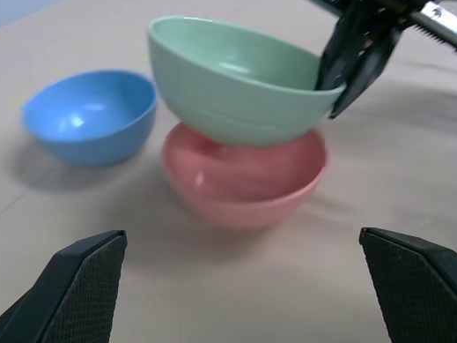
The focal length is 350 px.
[request] Teleop here, how wide is the mint-green plastic bowl @ (236,83) so I can set the jaws?
1: 8.0 inches
2: 4.7 inches
3: 2.8 inches
4: 13.6 inches
[reply] 2: 4.7 inches
